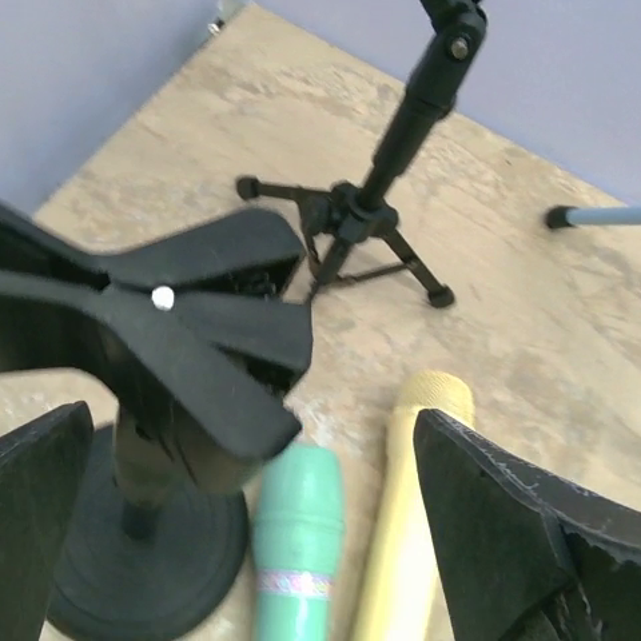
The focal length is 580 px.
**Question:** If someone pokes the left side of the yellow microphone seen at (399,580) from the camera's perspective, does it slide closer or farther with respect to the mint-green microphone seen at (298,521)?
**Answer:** farther

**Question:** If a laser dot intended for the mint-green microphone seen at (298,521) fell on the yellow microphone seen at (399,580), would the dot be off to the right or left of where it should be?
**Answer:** right

